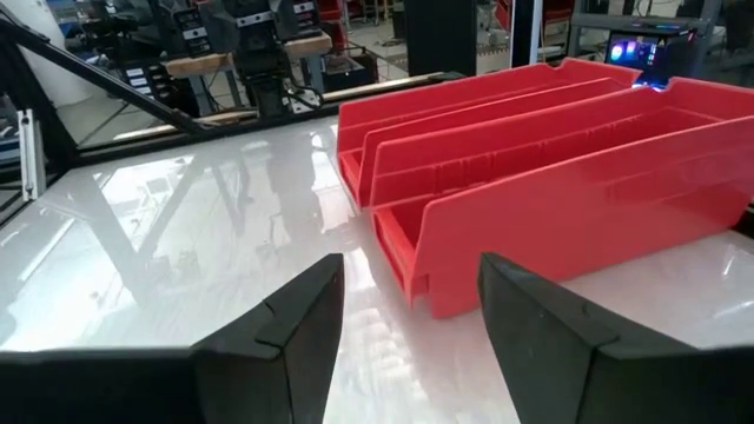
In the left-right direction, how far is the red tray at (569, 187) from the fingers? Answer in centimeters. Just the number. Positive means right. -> 10.9
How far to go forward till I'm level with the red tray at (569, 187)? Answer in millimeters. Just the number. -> 130
